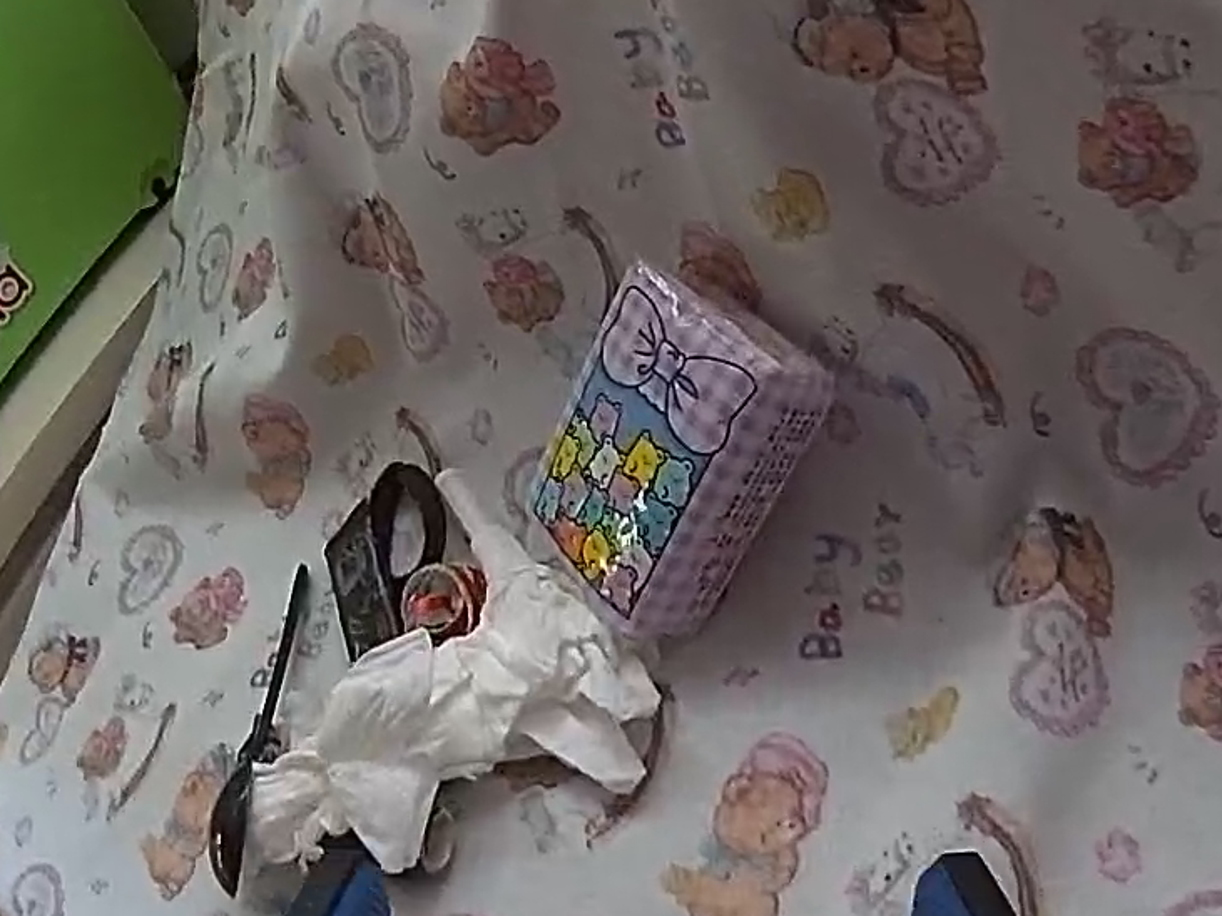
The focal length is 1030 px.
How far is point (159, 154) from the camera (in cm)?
48.2
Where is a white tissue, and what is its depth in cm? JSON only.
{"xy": [544, 672], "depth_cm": 23.5}
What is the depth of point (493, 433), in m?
0.292
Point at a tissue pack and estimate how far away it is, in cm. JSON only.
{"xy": [692, 415], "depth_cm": 21.2}
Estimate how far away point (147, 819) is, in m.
0.283
